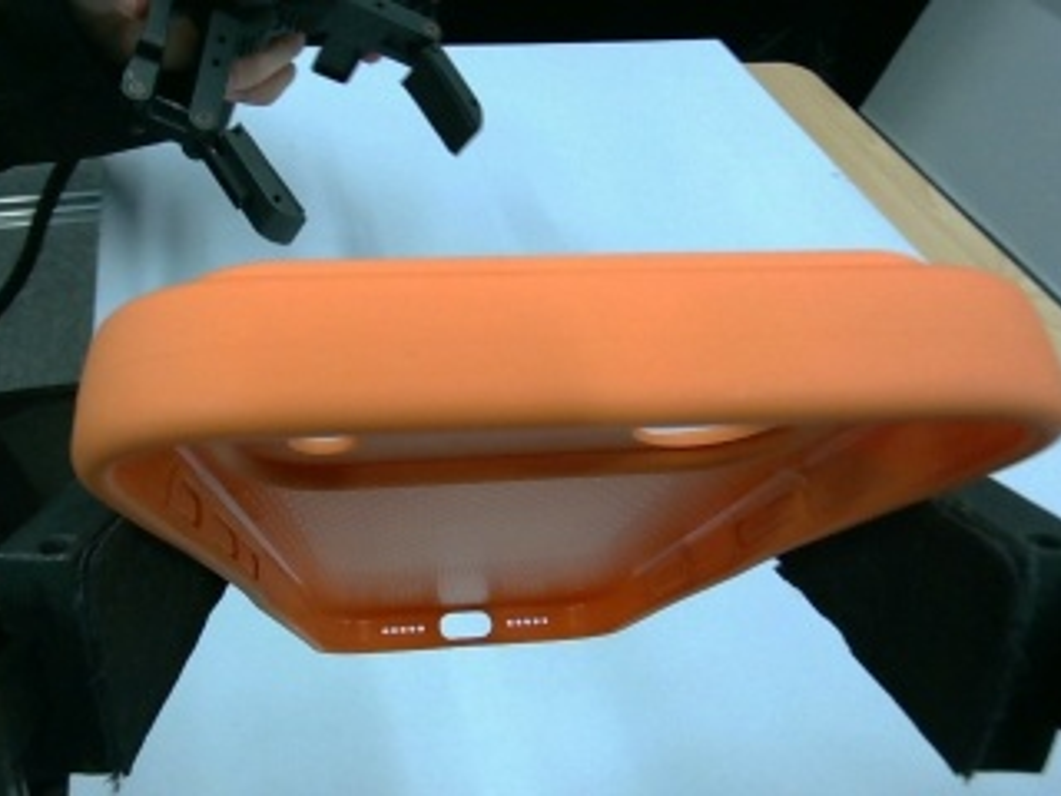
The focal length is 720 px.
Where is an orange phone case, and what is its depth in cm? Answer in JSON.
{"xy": [472, 452], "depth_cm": 7.2}
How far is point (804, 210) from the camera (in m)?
0.483
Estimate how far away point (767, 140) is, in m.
0.535
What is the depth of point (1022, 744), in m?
0.068
